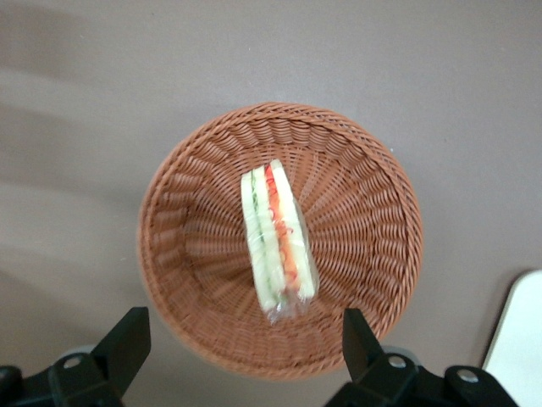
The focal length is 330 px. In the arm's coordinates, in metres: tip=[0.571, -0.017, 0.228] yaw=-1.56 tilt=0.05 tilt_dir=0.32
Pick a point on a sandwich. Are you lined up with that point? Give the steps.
Sandwich: at (276, 244)
Spot straight below the gripper: (260, 252)
Error right in the image ≈ 0.013 m
Error up in the image ≈ 0.007 m
Image right, in the arm's axes = (cos(yaw), sin(yaw)) = (cos(-1.56), sin(-1.56)) = (0.011, -1.000)
Image up, in the arm's axes = (-sin(yaw), cos(yaw)) = (1.000, 0.011)
Move = error right × image right + error up × image up = 0.013 × (0.011, -1.000) + 0.007 × (1.000, 0.011) = (0.007, -0.013) m
Target = tip + move = (0.571, -0.017) + (0.007, -0.013) = (0.578, -0.030) m
Distance to move = √(0.007² + (-0.013)²) = 0.015 m
Lined up (within 0.02 m)? 0.015 < 0.02, so yes
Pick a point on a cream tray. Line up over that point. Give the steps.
Cream tray: at (523, 339)
Spot straight below the gripper: (260, 252)
Error right in the image ≈ 0.317 m
Error up in the image ≈ -0.143 m
Image right, in the arm's axes = (cos(yaw), sin(yaw)) = (cos(-1.56), sin(-1.56)) = (0.011, -1.000)
Image up, in the arm's axes = (-sin(yaw), cos(yaw)) = (1.000, 0.011)
Move = error right × image right + error up × image up = 0.317 × (0.011, -1.000) + (-0.143) × (1.000, 0.011) = (-0.140, -0.319) m
Target = tip + move = (0.571, -0.017) + (-0.140, -0.319) = (0.431, -0.336) m
Distance to move = √((-0.140)² + (-0.319)²) = 0.348 m
Lined up before moving (within 0.02 m)? 0.348 ≥ 0.02, so no
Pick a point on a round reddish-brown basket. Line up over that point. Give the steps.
Round reddish-brown basket: at (364, 254)
Spot straight below the gripper: (260, 252)
Error right in the image ≈ 0.114 m
Error up in the image ≈ -0.028 m
Image right, in the arm's axes = (cos(yaw), sin(yaw)) = (cos(-1.56), sin(-1.56)) = (0.011, -1.000)
Image up, in the arm's axes = (-sin(yaw), cos(yaw)) = (1.000, 0.011)
Move = error right × image right + error up × image up = 0.114 × (0.011, -1.000) + (-0.028) × (1.000, 0.011) = (-0.027, -0.114) m
Target = tip + move = (0.571, -0.017) + (-0.027, -0.114) = (0.544, -0.131) m
Distance to move = √((-0.027)² + (-0.114)²) = 0.117 m
Lined up before moving (within 0.02 m)? 0.117 ≥ 0.02, so no
